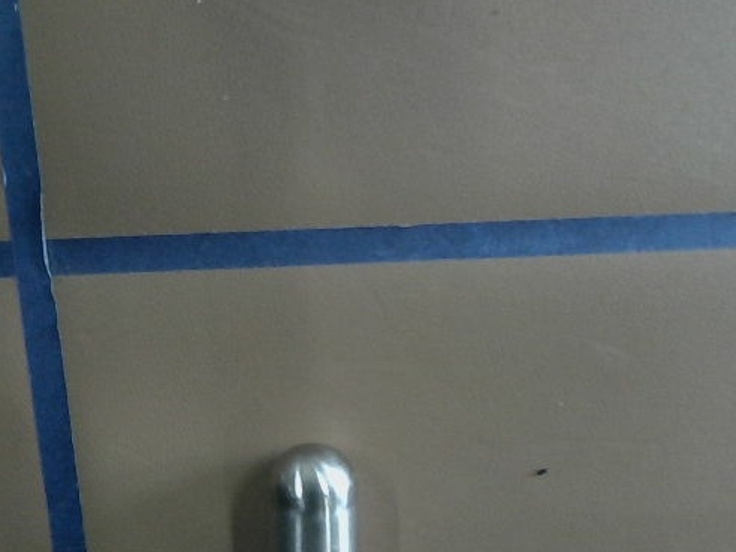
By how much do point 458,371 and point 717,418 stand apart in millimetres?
74

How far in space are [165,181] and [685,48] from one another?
0.14 metres

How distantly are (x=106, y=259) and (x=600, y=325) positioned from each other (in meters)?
0.13

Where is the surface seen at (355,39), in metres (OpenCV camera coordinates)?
(-0.003, -0.059, 0.176)

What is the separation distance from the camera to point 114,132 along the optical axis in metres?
0.18

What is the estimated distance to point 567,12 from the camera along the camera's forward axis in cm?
17.8

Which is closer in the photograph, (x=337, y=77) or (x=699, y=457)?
(x=337, y=77)

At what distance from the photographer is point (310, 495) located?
0.597ft

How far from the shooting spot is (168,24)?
0.17m

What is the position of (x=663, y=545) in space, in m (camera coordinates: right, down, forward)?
(0.086, 0.078, 0.204)

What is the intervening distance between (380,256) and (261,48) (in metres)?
0.06

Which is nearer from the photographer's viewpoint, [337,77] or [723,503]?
[337,77]

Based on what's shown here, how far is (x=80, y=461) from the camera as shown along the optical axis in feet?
0.62

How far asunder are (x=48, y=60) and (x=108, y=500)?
0.393 ft

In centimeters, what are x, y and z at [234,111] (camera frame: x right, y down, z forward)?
(-3.4, -4.2, 17.7)

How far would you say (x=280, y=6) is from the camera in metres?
0.17

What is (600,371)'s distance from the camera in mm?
194

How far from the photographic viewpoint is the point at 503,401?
0.638 ft

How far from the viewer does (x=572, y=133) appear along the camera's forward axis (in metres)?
0.18

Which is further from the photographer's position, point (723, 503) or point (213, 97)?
point (723, 503)

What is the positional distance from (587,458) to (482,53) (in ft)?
0.38
